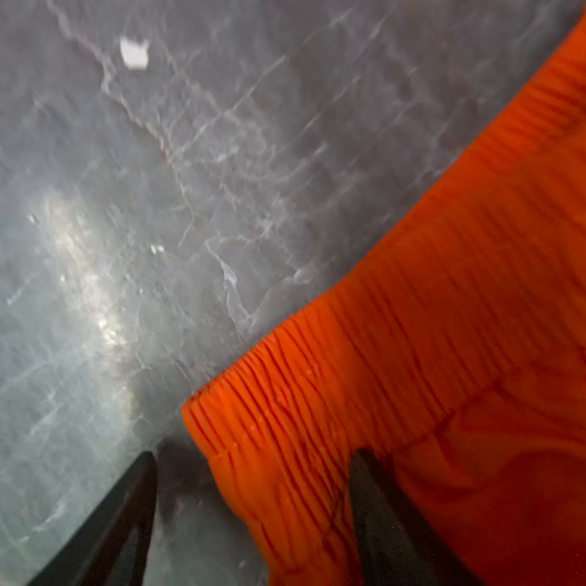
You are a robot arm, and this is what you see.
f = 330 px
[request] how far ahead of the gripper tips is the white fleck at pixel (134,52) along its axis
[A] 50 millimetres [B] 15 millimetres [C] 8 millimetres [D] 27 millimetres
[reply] [A]
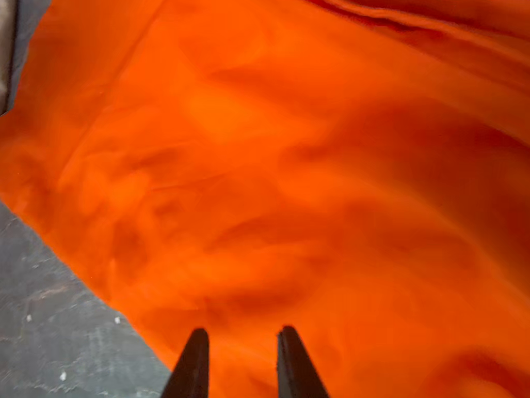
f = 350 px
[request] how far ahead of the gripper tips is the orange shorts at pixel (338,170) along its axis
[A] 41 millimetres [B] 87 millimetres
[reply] [B]
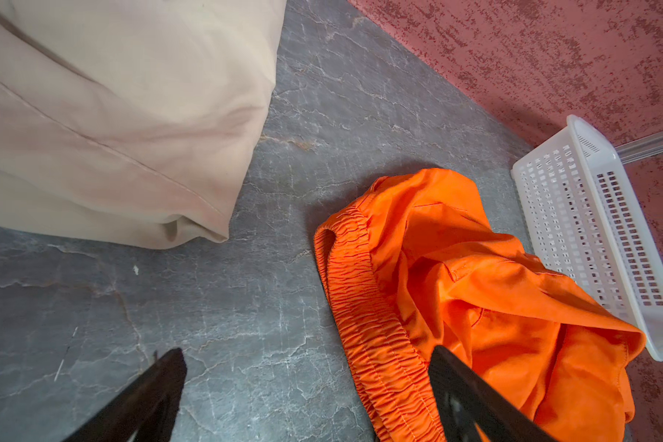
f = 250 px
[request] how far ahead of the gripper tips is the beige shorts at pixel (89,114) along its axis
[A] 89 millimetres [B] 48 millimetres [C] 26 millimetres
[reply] [A]
